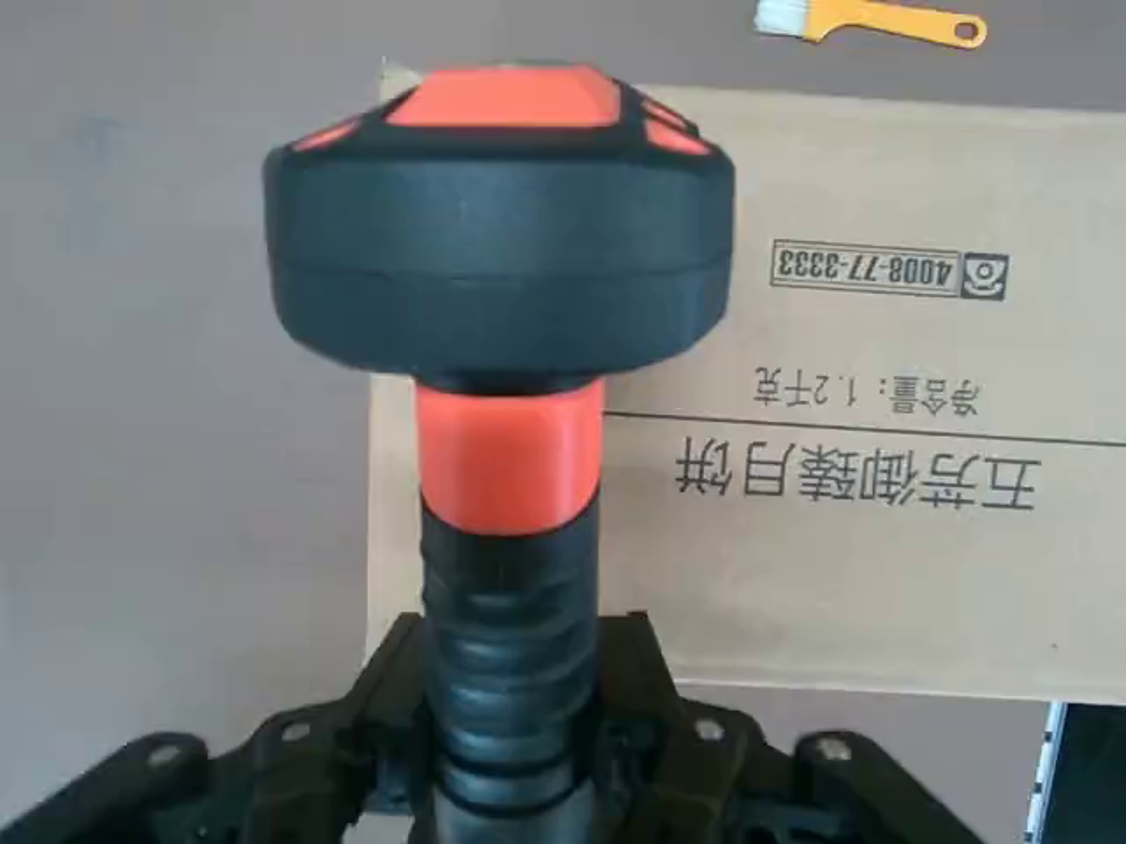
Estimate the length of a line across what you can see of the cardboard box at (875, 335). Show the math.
Actual span ≈ 18.9 cm
Endpoints: (860, 688), (886, 103)
Apparent span = sqrt((886 - 860)^2 + (688 - 103)^2) = 586 px
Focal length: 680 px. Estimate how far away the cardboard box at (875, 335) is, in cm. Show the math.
Depth = focal length * actual span / apparent span = 680 * 18.9 / 586 = 21.9 cm
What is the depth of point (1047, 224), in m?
0.211
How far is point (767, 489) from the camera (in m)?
0.221
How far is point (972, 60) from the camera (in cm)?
43.2
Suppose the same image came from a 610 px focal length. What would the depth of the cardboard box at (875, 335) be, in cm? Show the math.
Depth = focal length * actual span / apparent span = 610 * 18.9 / 586 = 19.7 cm
